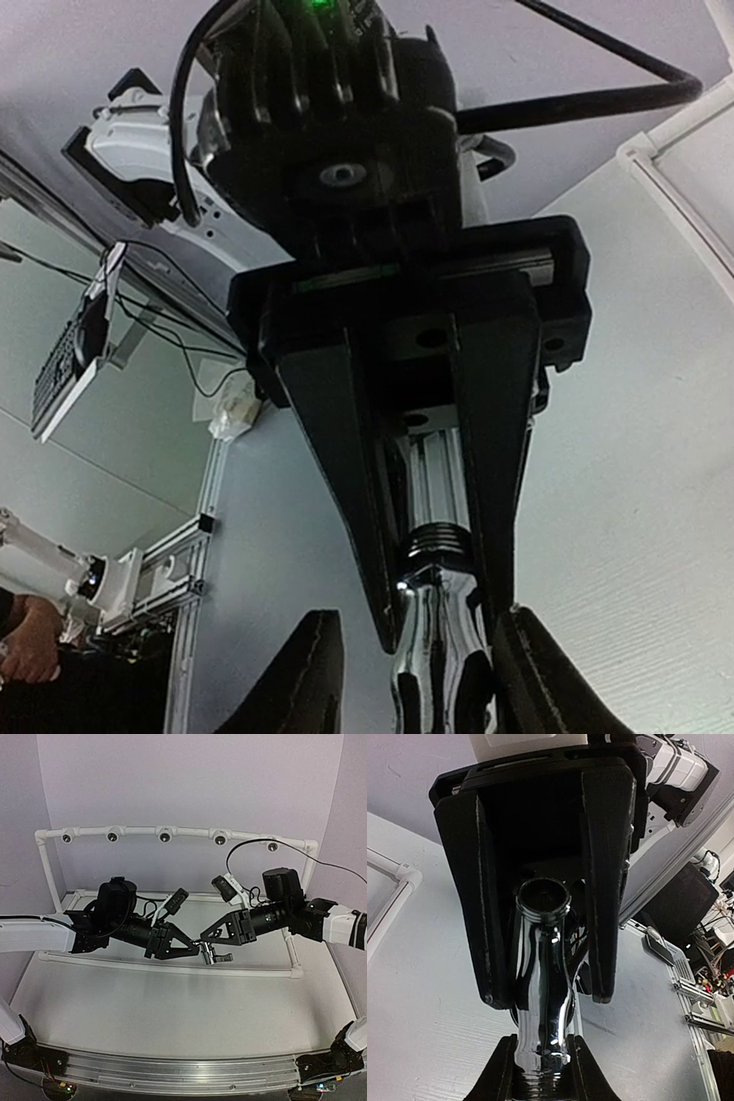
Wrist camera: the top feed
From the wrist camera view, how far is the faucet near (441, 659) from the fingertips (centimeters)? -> 0.6
